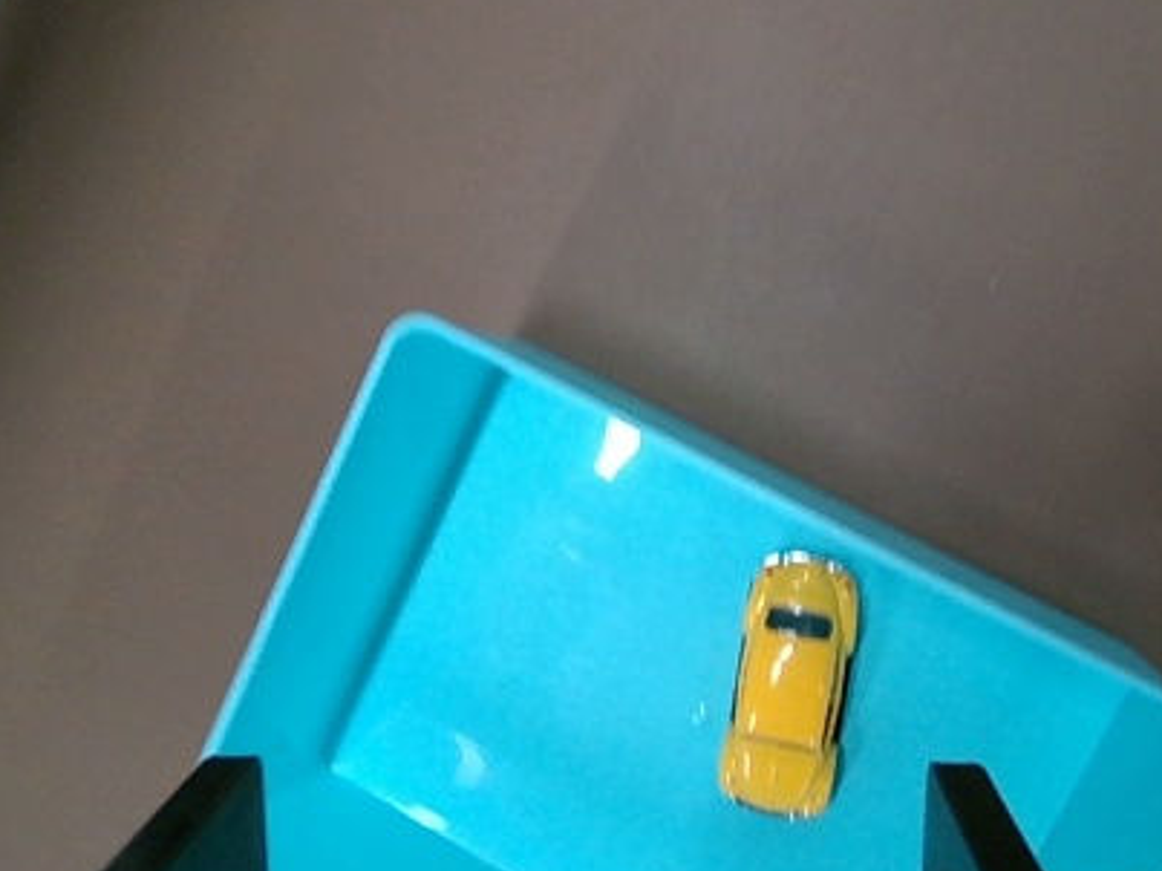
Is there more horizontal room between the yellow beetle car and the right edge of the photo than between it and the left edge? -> No
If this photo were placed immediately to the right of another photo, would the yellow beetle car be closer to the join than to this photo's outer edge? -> No
